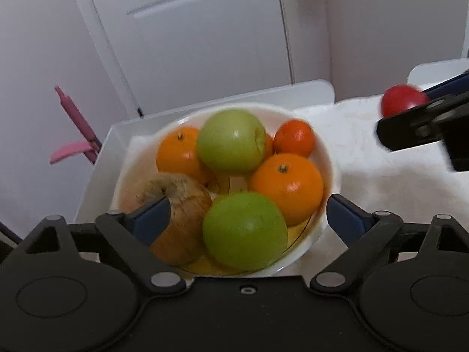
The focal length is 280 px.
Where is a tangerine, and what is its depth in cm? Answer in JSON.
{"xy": [288, 179], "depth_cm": 19.9}
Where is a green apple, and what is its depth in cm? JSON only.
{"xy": [230, 145], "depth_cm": 20.4}
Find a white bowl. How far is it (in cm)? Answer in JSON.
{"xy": [271, 117], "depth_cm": 29.1}
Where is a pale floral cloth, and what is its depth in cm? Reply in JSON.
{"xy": [432, 191], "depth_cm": 21.1}
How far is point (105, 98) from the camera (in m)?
1.12
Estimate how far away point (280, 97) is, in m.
0.32
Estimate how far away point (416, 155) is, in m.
0.25
